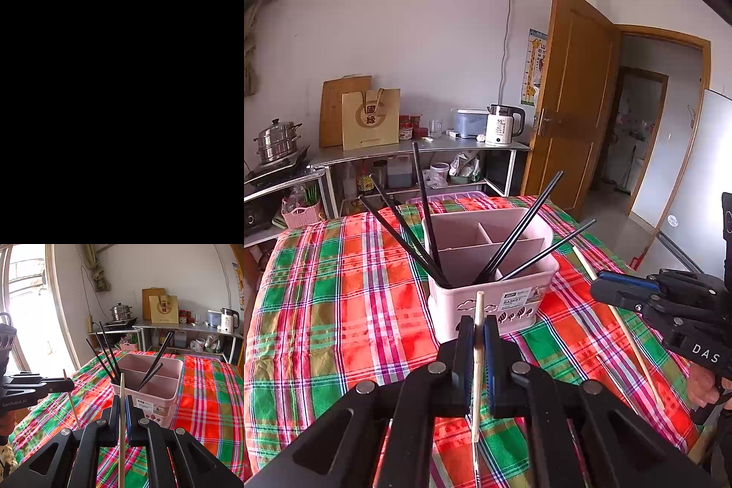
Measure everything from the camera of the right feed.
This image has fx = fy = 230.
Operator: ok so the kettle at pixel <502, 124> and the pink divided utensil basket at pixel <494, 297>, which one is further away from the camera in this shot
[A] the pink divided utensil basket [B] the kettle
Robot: B
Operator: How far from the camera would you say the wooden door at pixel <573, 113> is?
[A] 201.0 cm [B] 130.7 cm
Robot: B
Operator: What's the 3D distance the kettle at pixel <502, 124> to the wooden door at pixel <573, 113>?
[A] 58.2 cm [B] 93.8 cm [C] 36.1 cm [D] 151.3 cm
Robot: A
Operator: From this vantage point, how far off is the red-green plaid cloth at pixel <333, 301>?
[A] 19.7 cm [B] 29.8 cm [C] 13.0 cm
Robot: B
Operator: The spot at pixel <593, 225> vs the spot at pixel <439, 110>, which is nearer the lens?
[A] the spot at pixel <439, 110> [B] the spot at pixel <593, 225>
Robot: A
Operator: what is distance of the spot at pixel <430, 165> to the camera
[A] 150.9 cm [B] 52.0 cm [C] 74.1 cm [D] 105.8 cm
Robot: A
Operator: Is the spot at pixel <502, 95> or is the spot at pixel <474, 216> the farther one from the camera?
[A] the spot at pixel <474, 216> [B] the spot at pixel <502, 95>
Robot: B
